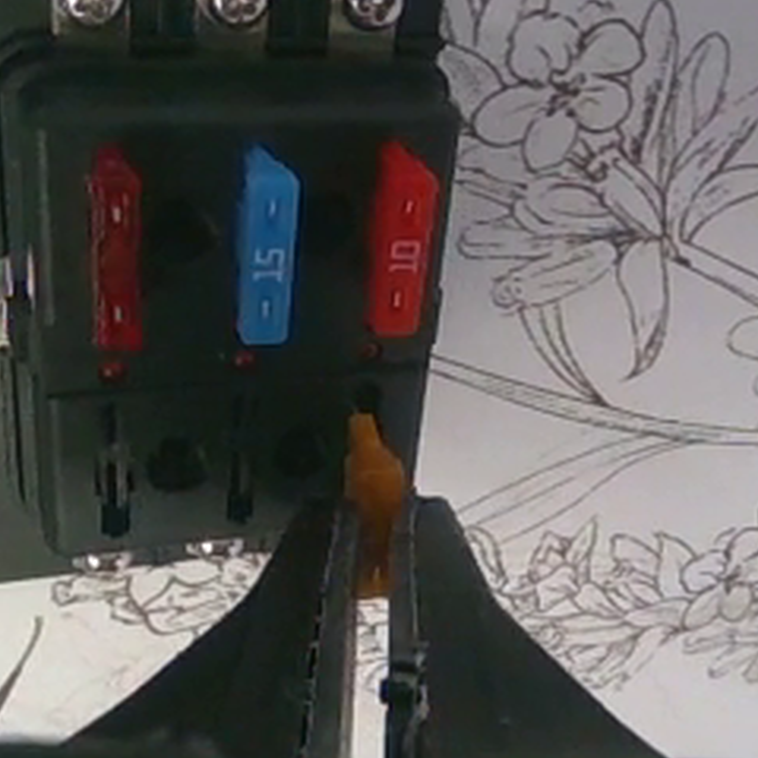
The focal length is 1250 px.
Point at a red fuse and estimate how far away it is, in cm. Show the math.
Pixel: (409, 187)
Opposite edges: (394, 337), (409, 148)
Span in pixels = sqrt((409 - 394)^2 + (337 - 148)^2) = 190 px
Real span ≈ 2.1 cm
Depth = focal length * real span / span in pixels = 1250 * 2.1 / 190 = 13.8 cm
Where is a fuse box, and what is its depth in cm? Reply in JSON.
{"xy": [134, 162], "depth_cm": 12.6}
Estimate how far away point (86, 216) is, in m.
0.127
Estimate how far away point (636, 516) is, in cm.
20.4
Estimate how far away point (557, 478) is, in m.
0.195
